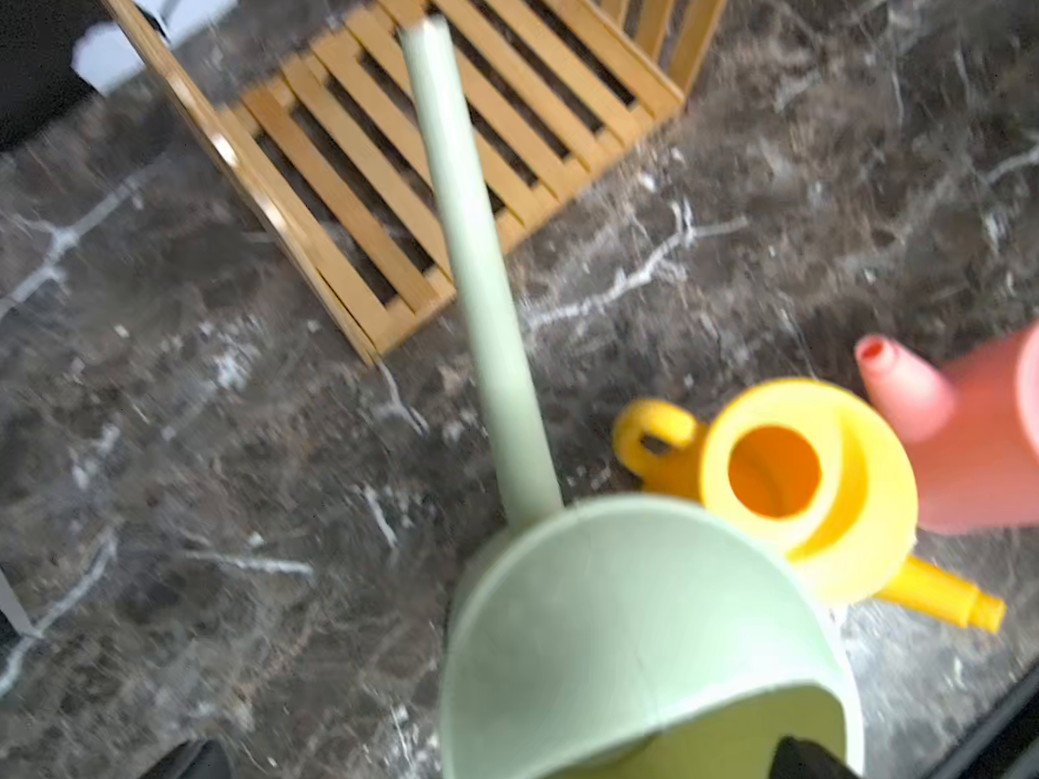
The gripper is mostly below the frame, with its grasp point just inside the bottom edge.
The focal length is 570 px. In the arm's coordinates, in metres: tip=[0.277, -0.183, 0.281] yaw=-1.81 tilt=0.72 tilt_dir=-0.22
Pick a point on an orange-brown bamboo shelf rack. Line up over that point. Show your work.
Orange-brown bamboo shelf rack: at (573, 80)
Where the gripper would land: (499, 706)
Error right in the picture ≈ 0.053 m
Error up in the picture ≈ 0.366 m
Picture right, in the arm's axes = (cos(yaw), sin(yaw)) = (cos(-1.81), sin(-1.81)) = (-0.237, -0.972)
Picture up, in the arm's axes = (-sin(yaw), cos(yaw)) = (0.972, -0.237)
Move = error right * picture right + error up * picture up = 0.053 * (-0.237, -0.972) + 0.366 * (0.972, -0.237) = (0.343, -0.138) m
Goal = tip + move = (0.277, -0.183) + (0.343, -0.138) = (0.620, -0.321) m
Length of the move = sqrt(0.343^2 + (-0.138)^2) = 0.370 m
Already lined up (within 0.02 m)? 0.370 >= 0.02, so no
